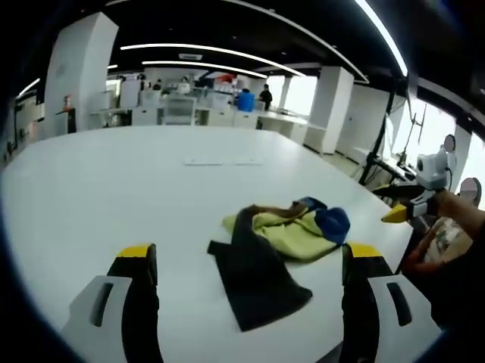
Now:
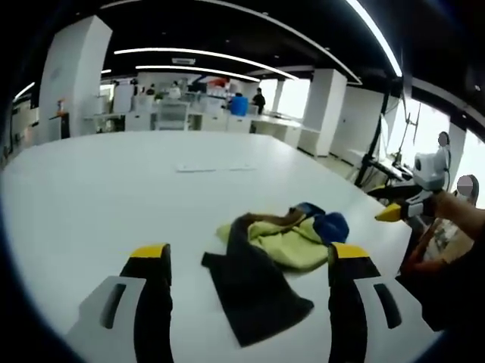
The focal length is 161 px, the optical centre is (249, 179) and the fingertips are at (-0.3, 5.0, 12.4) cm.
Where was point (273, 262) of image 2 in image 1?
[275, 252]
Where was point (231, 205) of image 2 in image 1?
[236, 197]
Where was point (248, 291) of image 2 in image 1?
[250, 278]
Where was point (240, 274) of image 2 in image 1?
[244, 261]
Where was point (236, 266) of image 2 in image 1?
[240, 255]
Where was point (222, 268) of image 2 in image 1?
[227, 256]
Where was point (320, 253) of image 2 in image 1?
[321, 245]
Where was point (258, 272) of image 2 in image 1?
[261, 261]
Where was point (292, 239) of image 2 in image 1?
[294, 230]
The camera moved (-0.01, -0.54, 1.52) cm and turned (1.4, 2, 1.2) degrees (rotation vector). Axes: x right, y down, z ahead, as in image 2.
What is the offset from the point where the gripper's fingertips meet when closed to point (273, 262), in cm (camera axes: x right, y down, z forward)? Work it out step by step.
Match in image 1: (275, 252)
Lens distortion: small
Corrected for the turn = (275, 252) rotated by (-1.4, -2, -1.2) degrees = (271, 256)
Shift in y = 256 - 262 = -6 px, too small to triangulate
Depth by eye ≈ 21.0 cm
Right of the camera ≈ 3.5 cm
Down from the camera ≈ 12.2 cm
Offset = (right, down, depth) - fingertips = (3.5, 12.2, 21.0) - (-0.3, 5.0, 12.4) = (3.8, 7.2, 8.6) cm
Would the fingertips close on that exact spot? no
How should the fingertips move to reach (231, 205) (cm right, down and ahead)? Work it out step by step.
Match in image 1: (236, 197)
Lens distortion: small
Corrected for the turn = (236, 197) rotated by (-1.4, -2, -1.2) degrees = (231, 201)
Shift in y = 201 - 205 = -4 px, too small to triangulate
Depth by eye ≈ 37.5 cm
Right of the camera ≈ -4.1 cm
Down from the camera ≈ 6.2 cm
Offset = (right, down, depth) - fingertips = (-4.1, 6.2, 37.5) - (-0.3, 5.0, 12.4) = (-3.8, 1.2, 25.1) cm
Would the fingertips close on that exact spot? no
